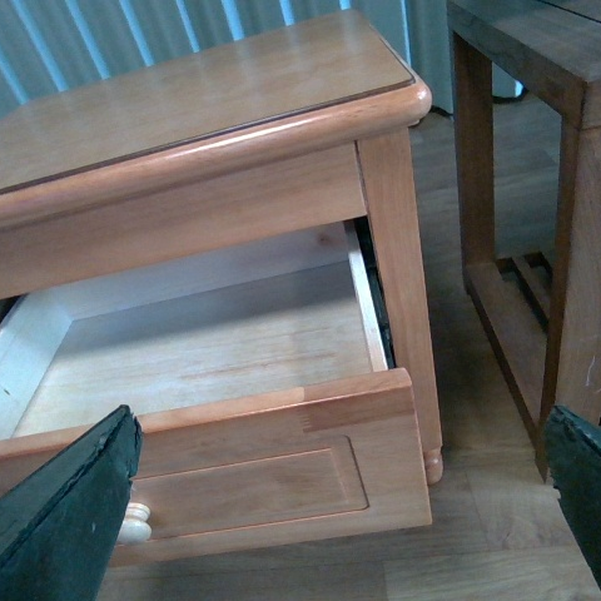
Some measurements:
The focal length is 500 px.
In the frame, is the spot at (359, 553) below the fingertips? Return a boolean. True.
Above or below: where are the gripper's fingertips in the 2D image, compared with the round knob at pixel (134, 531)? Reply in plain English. The gripper's fingertips appear above the round knob at pixel (134, 531) in the 2D image.
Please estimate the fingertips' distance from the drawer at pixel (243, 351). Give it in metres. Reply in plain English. The drawer at pixel (243, 351) is located 0.375 m from the end effector's fingertips.
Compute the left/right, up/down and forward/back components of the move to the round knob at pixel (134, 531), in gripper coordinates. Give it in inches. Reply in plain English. The TCP reaches the round knob at pixel (134, 531) after a tool-frame translation of 4.1 in to the left, 8.0 in down and 4.7 in forward.
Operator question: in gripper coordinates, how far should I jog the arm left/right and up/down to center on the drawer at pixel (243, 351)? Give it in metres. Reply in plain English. The alignment correction needed for the drawer at pixel (243, 351) in the gripper's frame is 0.053 m to the left and 0.203 m down.
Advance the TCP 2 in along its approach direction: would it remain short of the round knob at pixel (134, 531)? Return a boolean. True
